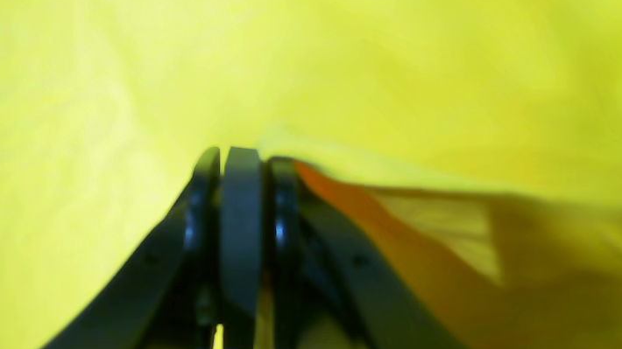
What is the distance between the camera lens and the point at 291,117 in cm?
19.8

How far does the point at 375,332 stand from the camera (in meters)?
0.067

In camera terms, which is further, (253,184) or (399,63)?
(399,63)

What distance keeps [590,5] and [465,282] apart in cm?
9.5

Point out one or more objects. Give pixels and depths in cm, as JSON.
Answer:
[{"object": "T-shirt", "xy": [42, 85], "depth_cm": 25.4}]

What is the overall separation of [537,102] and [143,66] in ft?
0.545

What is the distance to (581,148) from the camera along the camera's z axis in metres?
0.163

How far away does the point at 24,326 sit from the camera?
25.8 cm

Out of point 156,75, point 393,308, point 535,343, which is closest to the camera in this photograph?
point 393,308

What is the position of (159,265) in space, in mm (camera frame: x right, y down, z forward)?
(-26, 15, 79)

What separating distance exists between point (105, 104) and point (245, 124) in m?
0.083

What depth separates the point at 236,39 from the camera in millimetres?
209

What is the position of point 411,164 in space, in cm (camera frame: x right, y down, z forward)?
(3.5, -0.3, 18.0)

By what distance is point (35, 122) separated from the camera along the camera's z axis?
0.839ft

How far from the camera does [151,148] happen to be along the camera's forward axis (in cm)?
22.4

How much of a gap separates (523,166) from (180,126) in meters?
0.140

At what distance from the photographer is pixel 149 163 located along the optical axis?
22.5 cm

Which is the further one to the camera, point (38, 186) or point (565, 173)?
point (38, 186)
